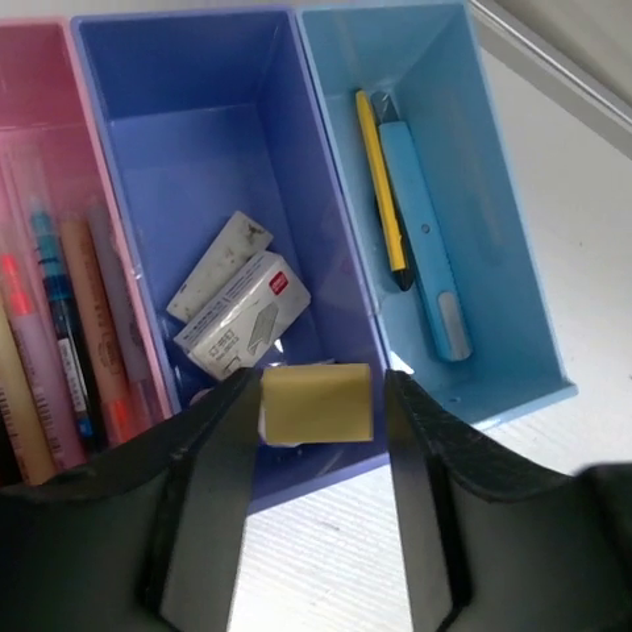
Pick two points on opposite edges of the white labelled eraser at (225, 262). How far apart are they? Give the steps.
Physical size ≈ 5.4 cm
Edges: (182, 320), (255, 223)
Size in the image = √((255 - 182)² + (320 - 223)²) = 121 px
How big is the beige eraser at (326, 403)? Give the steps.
Physical size ≈ 3.0 cm
Edges: (262, 406), (371, 401)
Size in the image = √((371 - 262)² + (406 - 401)²) = 109 px
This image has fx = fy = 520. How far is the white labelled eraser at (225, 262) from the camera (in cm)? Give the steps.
Depth = focal length × physical size / size in the image = 520 × 5.4 / 121 = 23.2 cm
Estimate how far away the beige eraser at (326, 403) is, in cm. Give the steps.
Depth = focal length × physical size / size in the image = 520 × 3.0 / 109 = 14.3 cm
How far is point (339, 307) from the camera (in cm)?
21.1
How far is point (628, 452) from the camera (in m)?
0.304
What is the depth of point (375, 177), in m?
0.250
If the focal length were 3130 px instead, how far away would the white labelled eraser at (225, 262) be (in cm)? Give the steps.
Depth = focal length × physical size / size in the image = 3130 × 5.4 / 121 = 139.7 cm
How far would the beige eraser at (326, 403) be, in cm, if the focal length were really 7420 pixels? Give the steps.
Depth = focal length × physical size / size in the image = 7420 × 3.0 / 109 = 204.2 cm
